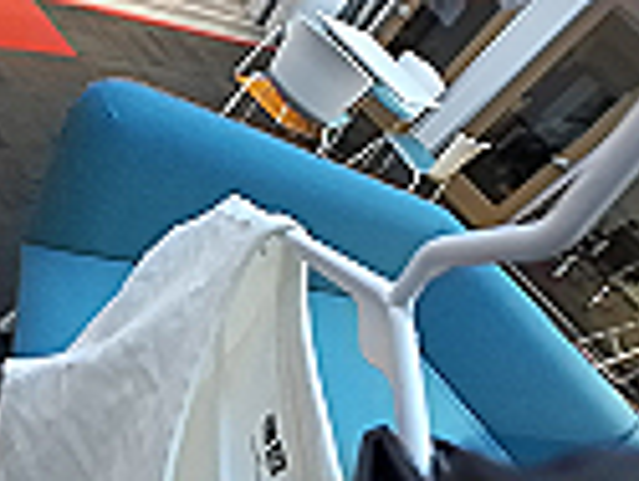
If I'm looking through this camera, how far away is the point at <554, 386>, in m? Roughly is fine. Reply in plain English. The camera is 1.3m from the point at <554, 386>.
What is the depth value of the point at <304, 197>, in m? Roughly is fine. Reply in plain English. It's roughly 1.2m from the lens.
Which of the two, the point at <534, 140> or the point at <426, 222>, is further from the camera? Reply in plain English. The more distant is the point at <534, 140>.
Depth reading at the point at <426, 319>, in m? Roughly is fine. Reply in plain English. The depth is 1.4m.
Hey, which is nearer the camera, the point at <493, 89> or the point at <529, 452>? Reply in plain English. That would be the point at <529, 452>.
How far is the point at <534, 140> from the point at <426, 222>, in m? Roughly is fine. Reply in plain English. It comes to 3.2m.
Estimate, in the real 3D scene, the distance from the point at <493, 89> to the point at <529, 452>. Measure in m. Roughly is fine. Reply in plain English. Around 3.4m.
